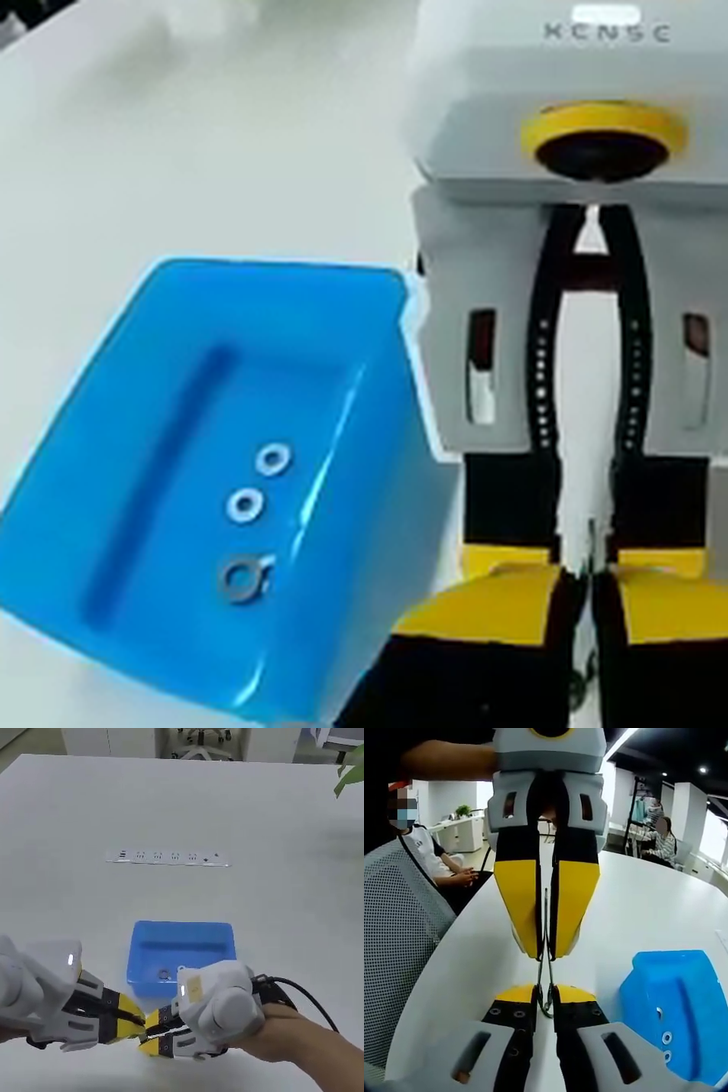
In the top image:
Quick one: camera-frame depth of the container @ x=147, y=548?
26.1 centimetres
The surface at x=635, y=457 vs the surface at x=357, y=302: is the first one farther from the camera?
nope
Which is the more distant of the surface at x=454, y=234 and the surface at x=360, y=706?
the surface at x=454, y=234
